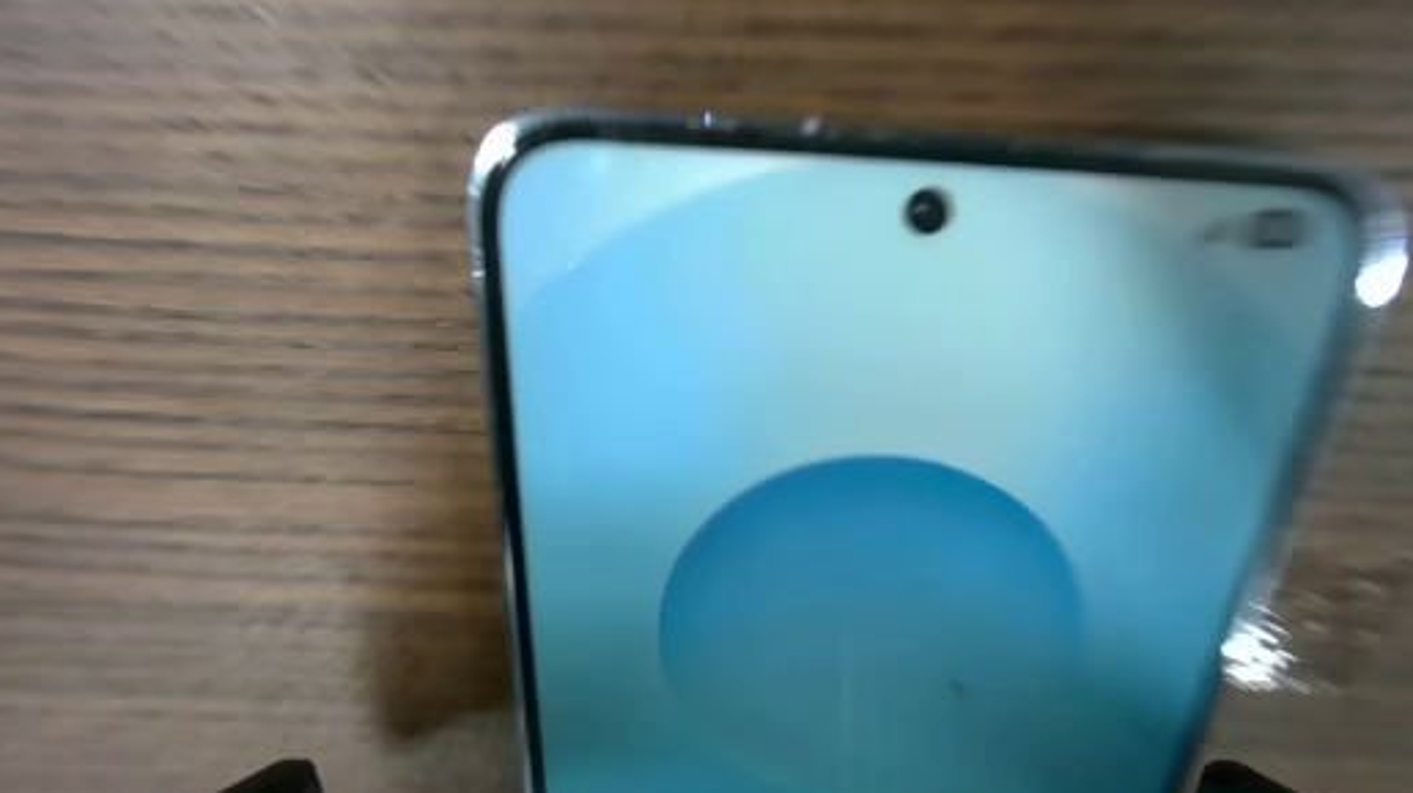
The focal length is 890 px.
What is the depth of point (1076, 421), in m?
0.076
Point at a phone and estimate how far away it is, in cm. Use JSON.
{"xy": [915, 371], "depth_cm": 7.5}
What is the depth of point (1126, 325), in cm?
7.2
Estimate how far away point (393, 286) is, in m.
0.082
